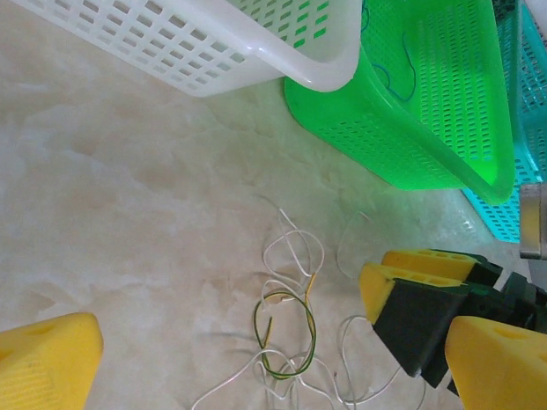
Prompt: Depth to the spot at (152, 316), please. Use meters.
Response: About 0.188 m.

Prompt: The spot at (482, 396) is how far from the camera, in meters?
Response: It's roughly 0.081 m from the lens.

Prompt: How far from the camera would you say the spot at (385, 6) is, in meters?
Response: That's 0.450 m.

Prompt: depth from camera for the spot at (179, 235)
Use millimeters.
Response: Its depth is about 208 mm.

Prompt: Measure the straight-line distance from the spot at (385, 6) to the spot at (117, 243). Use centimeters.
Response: My estimate is 44.9 cm.

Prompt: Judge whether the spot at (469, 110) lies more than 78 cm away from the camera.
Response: No.

